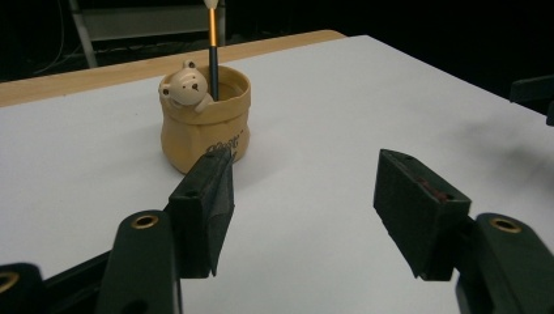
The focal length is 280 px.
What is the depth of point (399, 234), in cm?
8.7
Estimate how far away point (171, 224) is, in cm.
6.9
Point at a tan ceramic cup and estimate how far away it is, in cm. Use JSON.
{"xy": [196, 132], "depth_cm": 23.6}
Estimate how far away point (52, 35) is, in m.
1.600
